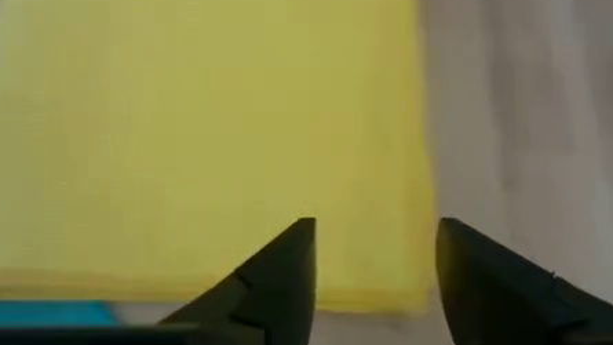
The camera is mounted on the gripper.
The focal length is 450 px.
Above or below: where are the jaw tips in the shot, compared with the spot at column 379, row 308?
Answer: above
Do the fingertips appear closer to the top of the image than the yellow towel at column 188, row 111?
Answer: no
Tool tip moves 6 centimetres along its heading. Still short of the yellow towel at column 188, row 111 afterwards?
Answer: yes
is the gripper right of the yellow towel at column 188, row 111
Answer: yes
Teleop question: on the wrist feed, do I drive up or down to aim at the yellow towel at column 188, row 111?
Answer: up
